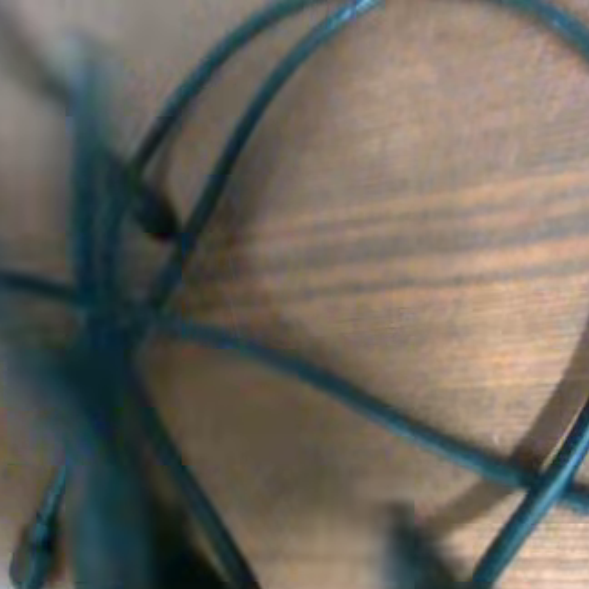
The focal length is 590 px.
How far is the small plug at (29, 553) from where the fingertips are? No need to be exact.
5 in
